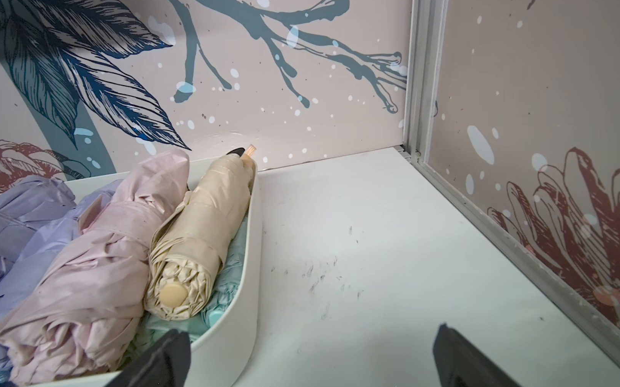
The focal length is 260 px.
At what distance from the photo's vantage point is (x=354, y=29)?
0.450 metres

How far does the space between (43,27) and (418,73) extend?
594 millimetres

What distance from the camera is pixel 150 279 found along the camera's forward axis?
0.581 feet

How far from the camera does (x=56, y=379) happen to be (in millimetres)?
136

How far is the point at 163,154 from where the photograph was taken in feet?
0.812

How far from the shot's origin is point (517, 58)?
0.291 m

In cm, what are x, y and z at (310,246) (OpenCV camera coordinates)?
(0.1, 5.7, 30.0)

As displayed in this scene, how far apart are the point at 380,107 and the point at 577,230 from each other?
0.344 m

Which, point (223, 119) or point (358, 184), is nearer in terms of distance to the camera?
point (358, 184)

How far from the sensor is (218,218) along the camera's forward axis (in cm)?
19.4

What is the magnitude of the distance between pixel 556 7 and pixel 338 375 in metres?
0.362

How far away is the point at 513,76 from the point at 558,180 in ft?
0.395

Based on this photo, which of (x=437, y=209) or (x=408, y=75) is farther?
(x=408, y=75)

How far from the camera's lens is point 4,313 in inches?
6.01

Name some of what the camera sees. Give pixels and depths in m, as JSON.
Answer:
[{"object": "box wall", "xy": [247, 285], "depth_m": 0.182}, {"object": "cream umbrella", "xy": [199, 237], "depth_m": 0.176}]

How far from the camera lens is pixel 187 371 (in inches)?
3.92

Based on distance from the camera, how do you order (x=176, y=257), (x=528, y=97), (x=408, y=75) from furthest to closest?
1. (x=408, y=75)
2. (x=528, y=97)
3. (x=176, y=257)

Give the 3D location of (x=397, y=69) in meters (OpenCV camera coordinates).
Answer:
(0.166, -0.219, 0.491)
